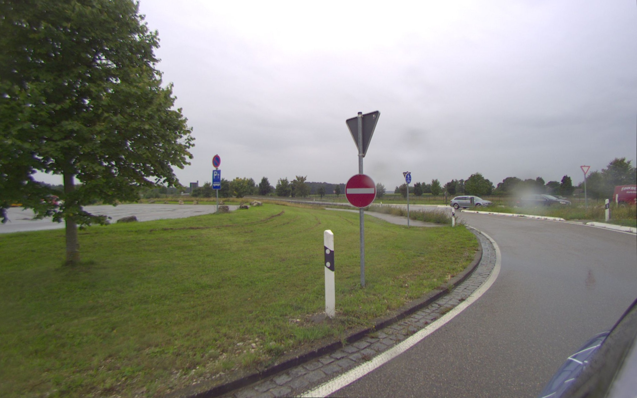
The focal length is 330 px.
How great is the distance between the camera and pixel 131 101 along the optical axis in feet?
16.7

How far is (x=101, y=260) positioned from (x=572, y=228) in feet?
60.3

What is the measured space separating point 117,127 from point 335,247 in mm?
6671

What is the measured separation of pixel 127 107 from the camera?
6.08 meters

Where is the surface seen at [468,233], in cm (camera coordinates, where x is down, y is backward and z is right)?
(160, -1427, 670)

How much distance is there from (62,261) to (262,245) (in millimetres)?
4706

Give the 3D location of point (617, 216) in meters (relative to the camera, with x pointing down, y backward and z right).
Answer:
(1.01, -16.04, 14.79)

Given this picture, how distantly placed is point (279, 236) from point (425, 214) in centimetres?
1452

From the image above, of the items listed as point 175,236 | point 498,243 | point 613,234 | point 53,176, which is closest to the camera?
point 53,176

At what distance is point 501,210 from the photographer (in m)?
28.5

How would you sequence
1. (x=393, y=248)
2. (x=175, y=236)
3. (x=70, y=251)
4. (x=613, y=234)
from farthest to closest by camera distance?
(x=613, y=234) > (x=393, y=248) > (x=175, y=236) > (x=70, y=251)

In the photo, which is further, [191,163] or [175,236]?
[175,236]

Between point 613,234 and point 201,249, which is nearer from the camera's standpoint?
point 201,249

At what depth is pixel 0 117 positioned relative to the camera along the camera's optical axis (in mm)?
4385

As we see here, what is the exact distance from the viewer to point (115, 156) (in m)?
6.07

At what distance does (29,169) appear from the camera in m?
5.11

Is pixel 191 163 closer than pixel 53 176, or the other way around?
pixel 53 176

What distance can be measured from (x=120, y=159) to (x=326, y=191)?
136 inches

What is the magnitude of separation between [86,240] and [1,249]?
5.10 feet

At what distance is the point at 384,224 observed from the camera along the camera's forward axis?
2068cm

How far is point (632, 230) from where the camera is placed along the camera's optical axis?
43.2 feet

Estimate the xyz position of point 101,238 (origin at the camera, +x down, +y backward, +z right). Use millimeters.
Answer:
(1089, -8640, -5593)

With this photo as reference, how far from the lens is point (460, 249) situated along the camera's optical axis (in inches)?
391
